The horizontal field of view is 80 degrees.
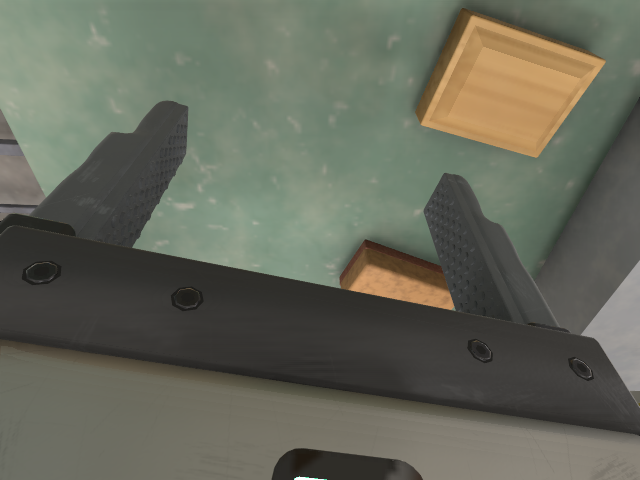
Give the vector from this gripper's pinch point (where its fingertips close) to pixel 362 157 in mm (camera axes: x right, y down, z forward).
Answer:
(30, -27, 114)

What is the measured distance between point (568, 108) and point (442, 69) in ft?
0.254

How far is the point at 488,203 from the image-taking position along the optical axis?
0.287m

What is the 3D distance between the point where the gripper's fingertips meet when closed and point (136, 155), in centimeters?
6.7

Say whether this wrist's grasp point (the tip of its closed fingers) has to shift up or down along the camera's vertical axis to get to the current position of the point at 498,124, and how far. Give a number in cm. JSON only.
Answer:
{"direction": "up", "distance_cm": 3.7}

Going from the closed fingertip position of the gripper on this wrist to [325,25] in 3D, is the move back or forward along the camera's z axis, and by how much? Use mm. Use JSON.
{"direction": "forward", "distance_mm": 62}

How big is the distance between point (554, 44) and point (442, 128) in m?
0.067

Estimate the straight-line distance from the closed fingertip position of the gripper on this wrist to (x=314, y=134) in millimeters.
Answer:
111

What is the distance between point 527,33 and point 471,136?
2.27 inches

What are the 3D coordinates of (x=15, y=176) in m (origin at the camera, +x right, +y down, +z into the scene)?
(-0.961, -0.200, 1.209)

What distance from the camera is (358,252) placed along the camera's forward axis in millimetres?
314

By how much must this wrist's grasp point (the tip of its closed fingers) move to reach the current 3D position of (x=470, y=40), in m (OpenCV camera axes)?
(0.078, -0.072, 0.047)

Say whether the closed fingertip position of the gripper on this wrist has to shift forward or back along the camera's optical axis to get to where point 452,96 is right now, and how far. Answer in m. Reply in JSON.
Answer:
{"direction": "forward", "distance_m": 0.063}

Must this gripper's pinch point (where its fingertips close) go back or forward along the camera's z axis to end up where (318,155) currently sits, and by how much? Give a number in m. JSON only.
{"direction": "forward", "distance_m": 0.113}

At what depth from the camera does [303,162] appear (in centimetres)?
26.7

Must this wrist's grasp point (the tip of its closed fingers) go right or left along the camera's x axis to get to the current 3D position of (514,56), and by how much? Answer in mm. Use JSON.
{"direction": "right", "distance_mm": 101}

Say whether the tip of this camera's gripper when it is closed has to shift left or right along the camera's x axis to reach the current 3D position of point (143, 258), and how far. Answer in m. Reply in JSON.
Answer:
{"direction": "left", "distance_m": 0.028}

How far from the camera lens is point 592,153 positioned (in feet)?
0.850

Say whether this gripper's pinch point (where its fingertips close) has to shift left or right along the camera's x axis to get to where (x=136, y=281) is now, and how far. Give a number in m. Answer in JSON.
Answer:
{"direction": "left", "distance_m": 0.027}

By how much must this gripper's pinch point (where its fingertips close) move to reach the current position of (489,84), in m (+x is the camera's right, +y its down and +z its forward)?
(0.093, -0.054, 0.057)
